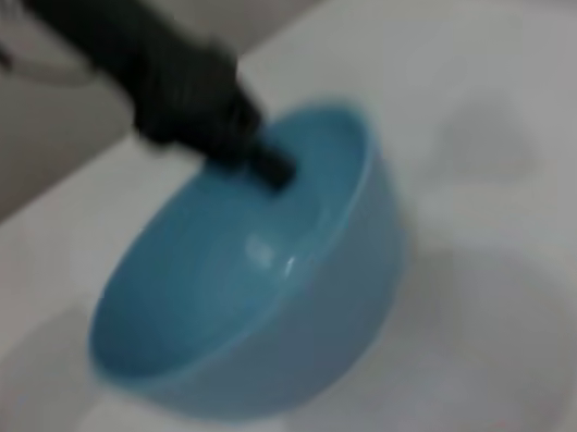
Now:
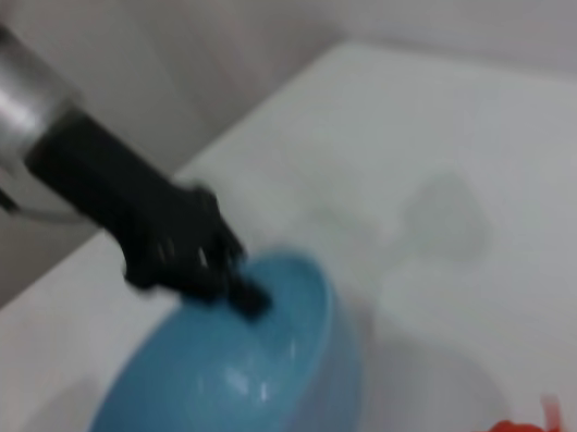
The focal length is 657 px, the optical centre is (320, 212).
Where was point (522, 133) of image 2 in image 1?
[560, 78]
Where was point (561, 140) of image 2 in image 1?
out of view
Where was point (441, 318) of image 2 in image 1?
[459, 269]
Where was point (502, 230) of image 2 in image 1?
[532, 180]
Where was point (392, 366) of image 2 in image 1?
[402, 316]
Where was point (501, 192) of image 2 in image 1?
[533, 140]
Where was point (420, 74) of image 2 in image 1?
[451, 11]
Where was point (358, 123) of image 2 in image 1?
[380, 60]
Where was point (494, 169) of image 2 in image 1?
[528, 115]
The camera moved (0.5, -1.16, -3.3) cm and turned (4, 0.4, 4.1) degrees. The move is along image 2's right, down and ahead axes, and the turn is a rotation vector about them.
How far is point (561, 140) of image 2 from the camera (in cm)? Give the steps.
Same point in image 1: out of view, so can't triangulate
Depth by eye ≈ 46.2 cm
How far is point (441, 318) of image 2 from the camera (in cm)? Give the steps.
Same point in image 1: (459, 269)
Lens distortion: small
Corrected for the turn = (459, 269) rotated by (-4, -0.4, -4.1) degrees = (461, 305)
Shift in x = 461 − 441 = 20 px
Pixels from centre = 461 − 320 = 141 px
Depth = (focal length × move right − pixels from centre × move ahead) ÷ shift = (657 × 0.5 − 141 × (-3.3)) ÷ 20 = (328.5 − (-465.3)) ÷ 20 = 793.8 ÷ 20 = 39.7 cm
